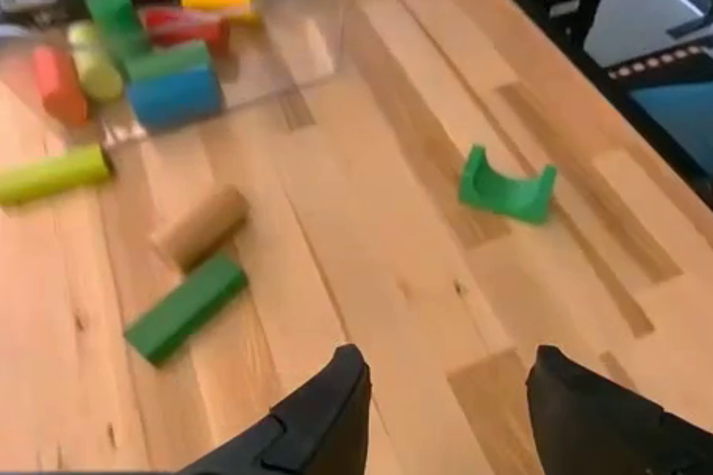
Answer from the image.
Prompt: Taking image rows numbered from the bottom, is the row of the blue cylinder at (174,99) minus the row of the tan cylinder at (193,233) negative or positive?
Response: positive

Prompt: If only the left half of the picture were blacked out, would the green bar block at (188,307) be mostly blacked out too?
Response: yes

